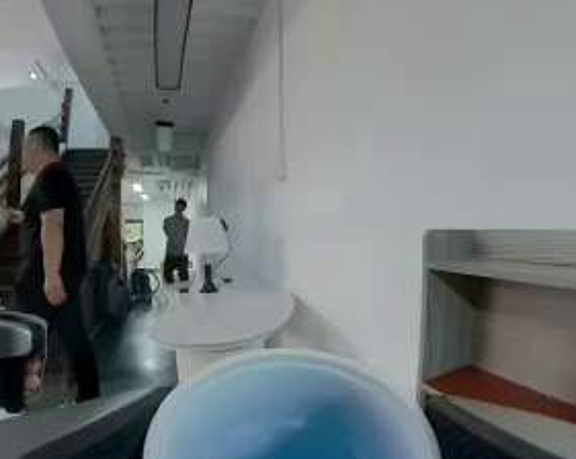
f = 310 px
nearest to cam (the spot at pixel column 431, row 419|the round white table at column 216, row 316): the spot at pixel column 431, row 419
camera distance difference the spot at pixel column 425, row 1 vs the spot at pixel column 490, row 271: 0.239 m
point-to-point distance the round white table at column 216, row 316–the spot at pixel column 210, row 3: 2.058 m
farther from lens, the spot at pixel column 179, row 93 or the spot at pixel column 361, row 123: the spot at pixel column 179, row 93
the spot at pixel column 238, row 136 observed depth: 2.457 m
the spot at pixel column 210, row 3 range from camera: 1.870 m
